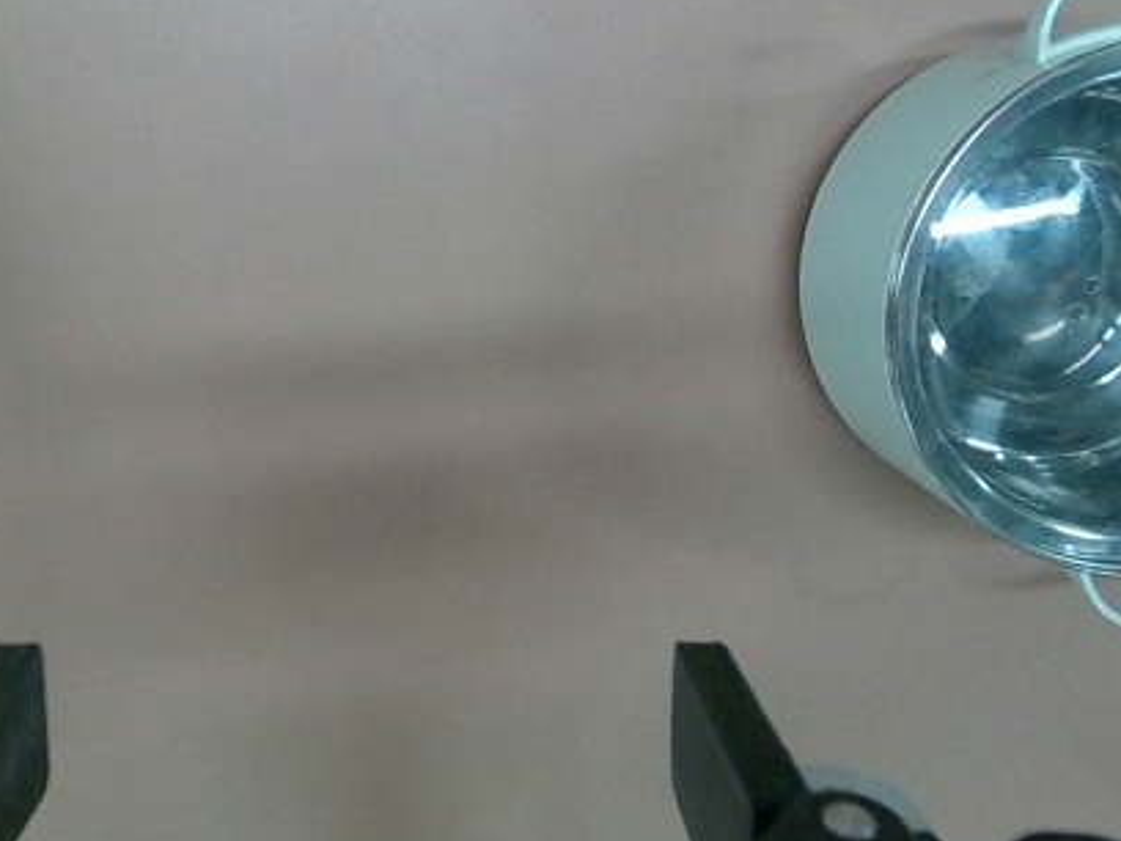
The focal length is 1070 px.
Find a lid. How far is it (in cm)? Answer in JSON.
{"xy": [1094, 309], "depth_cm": 56.2}
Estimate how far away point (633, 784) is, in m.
0.631
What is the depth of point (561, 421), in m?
0.597
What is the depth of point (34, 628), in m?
0.619
